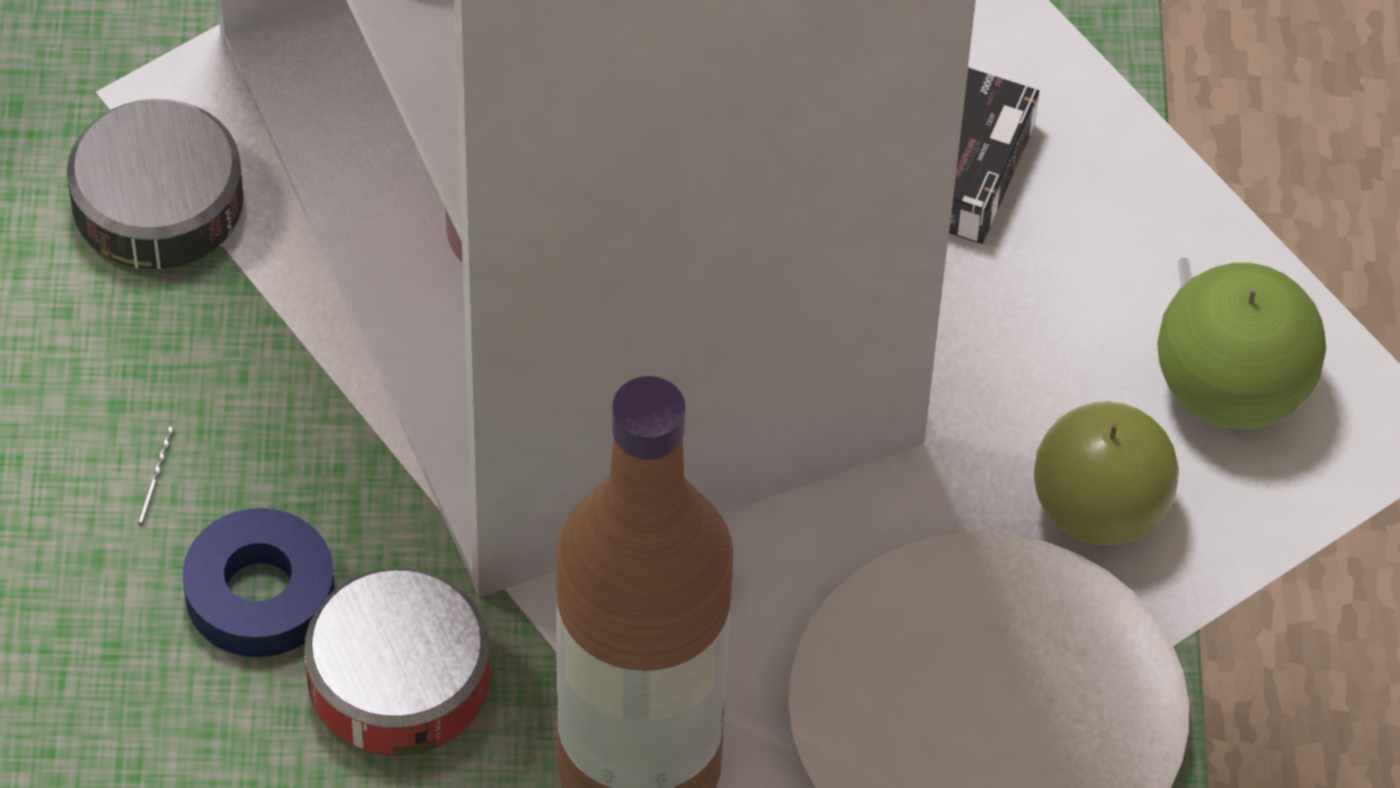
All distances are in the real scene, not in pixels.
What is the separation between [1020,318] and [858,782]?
28.0cm

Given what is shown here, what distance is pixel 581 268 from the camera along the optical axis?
2066 mm

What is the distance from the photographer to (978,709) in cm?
222.8

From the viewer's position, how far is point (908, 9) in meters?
2.007

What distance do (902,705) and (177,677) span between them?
0.338 meters

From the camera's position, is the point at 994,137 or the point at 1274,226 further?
the point at 1274,226

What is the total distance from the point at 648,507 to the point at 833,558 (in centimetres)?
29.3

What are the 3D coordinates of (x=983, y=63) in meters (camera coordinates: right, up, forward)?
(0.144, 0.168, 2.439)

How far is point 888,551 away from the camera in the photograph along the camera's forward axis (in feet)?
7.477

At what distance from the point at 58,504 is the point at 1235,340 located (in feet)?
1.853

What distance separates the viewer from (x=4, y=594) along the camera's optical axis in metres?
2.255

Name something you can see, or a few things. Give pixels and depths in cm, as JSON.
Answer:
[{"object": "can", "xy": [397, 661], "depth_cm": 220.0}]

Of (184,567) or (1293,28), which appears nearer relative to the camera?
(184,567)

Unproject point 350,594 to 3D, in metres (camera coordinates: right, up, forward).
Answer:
(-0.162, -0.093, 2.219)

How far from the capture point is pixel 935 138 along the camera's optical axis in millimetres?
2096

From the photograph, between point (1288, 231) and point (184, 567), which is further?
point (1288, 231)

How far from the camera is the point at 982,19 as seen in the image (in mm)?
2455

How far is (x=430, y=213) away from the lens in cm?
237.1
